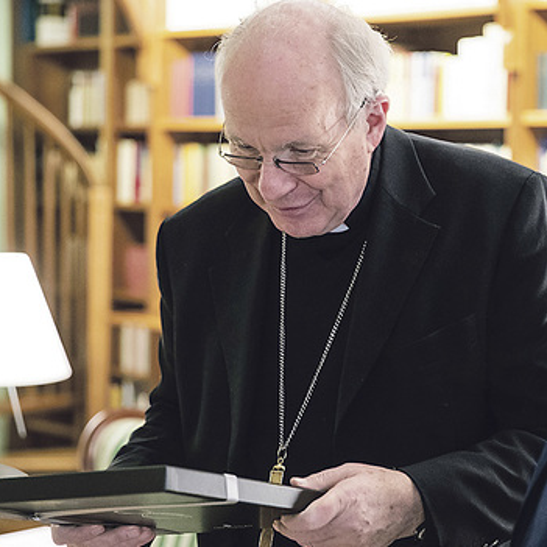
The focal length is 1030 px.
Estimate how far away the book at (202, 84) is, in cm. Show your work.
Opposite edges: (203, 52), (204, 116)
Actual size ~ 29.9 cm
Size in the image = sqrt((204 - 203)**2 + (116 - 52)**2) = 64 px
Depth = focal length * actual size / size in the image = 1030 * 29.9 / 64 = 481.2 cm
